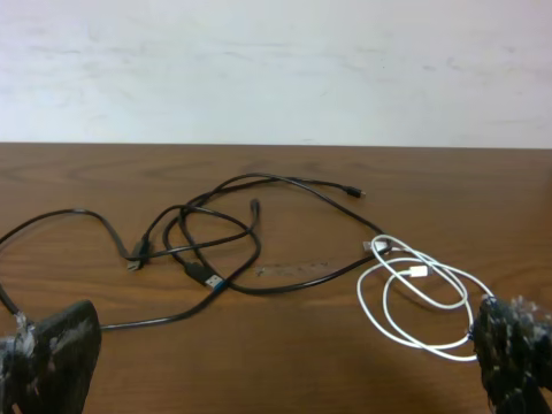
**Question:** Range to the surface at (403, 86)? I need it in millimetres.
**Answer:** The depth is 571 millimetres.

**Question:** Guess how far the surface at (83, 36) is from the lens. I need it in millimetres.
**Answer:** About 523 millimetres.

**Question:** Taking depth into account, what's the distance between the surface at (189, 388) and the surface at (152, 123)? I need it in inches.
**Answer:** The distance is about 17.5 inches.

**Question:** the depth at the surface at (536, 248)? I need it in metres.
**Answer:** Estimated at 0.392 metres.

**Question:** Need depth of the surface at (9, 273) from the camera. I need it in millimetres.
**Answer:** Somewhere near 346 millimetres.

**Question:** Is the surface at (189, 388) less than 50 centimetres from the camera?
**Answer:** Yes

